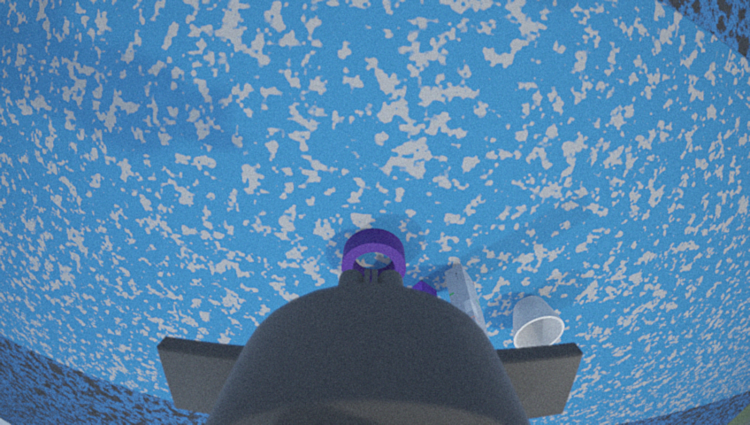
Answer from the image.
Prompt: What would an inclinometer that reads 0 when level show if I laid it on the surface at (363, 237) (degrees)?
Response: About 90°

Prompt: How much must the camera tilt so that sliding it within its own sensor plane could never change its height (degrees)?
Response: About 32°

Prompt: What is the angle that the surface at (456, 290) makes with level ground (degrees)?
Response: About 90°

